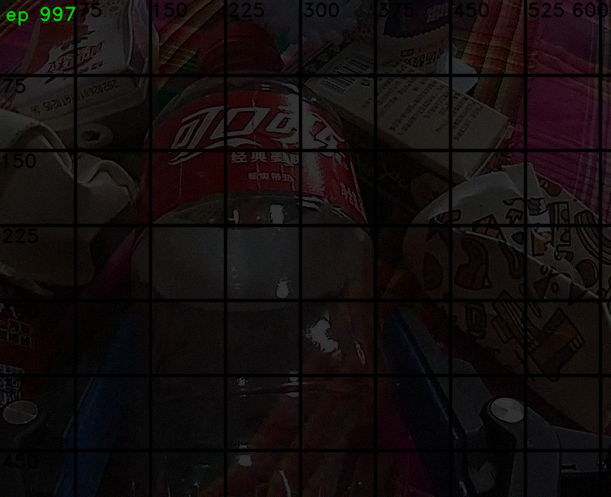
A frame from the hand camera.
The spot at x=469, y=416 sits 7.8 cm from the camera.
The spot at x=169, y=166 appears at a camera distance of 10.5 cm.
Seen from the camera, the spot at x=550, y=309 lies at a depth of 11.2 cm.
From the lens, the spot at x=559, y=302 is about 11.0 cm away.
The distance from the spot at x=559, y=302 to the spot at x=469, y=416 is 5.0 cm.
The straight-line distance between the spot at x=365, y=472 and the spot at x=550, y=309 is 6.1 cm.
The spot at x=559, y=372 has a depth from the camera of 11.5 cm.
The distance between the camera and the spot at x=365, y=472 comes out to 9.1 cm.
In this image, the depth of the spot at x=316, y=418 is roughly 8.9 cm.
